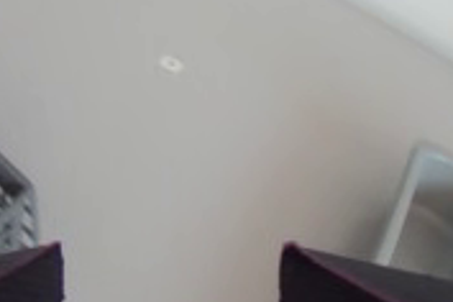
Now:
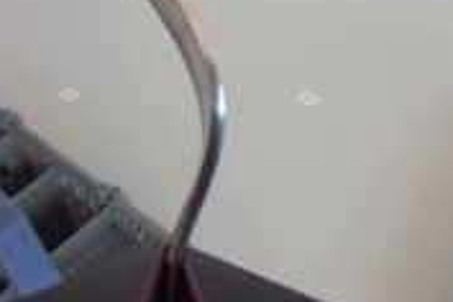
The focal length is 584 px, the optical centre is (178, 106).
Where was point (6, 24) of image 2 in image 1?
out of view
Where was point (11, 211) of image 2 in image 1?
out of view
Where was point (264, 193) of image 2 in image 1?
[111, 150]
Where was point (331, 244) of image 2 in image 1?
[175, 216]
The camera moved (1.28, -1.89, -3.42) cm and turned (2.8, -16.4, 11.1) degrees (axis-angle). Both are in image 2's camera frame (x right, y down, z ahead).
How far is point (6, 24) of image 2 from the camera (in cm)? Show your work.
Same point in image 1: out of view, so can't triangulate
Depth by eye ≈ 70.2 cm
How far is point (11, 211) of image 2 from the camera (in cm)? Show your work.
Same point in image 1: out of view, so can't triangulate
Depth by eye ≈ 19.6 cm
